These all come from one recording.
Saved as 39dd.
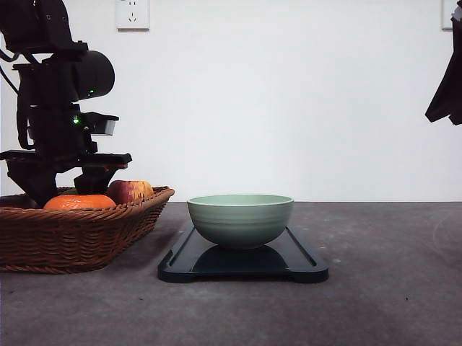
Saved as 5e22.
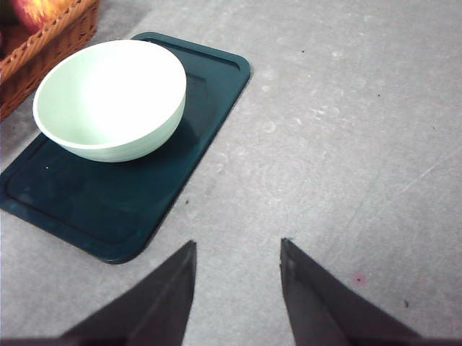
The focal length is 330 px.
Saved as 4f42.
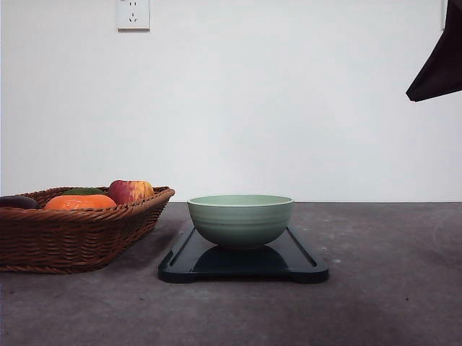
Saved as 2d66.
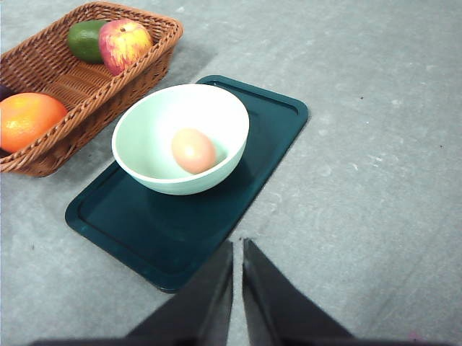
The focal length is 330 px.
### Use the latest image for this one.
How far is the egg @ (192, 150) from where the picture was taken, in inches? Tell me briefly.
Approximately 12.9 inches.

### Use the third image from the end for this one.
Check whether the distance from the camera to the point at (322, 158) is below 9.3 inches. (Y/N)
N

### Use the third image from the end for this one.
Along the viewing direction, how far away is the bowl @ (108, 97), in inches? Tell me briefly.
Close to 13.3 inches.

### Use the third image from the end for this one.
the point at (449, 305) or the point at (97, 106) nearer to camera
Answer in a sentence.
The point at (449, 305) is closer to the camera.

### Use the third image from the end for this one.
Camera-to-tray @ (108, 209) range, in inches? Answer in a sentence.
It's roughly 11.5 inches from the lens.

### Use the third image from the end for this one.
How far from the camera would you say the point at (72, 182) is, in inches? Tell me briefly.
12.1 inches from the camera.

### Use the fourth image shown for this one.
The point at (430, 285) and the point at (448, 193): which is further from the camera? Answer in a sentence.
The farther one is the point at (448, 193).

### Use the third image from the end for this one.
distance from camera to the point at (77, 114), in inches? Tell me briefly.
About 12.6 inches from the camera.

